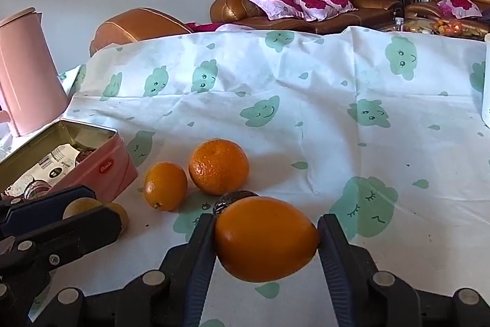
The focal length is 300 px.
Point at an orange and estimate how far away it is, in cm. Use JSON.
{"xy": [266, 239], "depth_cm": 10.0}
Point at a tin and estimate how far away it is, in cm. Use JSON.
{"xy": [104, 170], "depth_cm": 23.1}
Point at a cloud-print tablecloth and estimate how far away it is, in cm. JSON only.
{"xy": [407, 199], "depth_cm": 19.7}
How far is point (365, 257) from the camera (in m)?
0.090
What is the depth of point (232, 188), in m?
0.225
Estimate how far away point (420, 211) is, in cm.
18.7
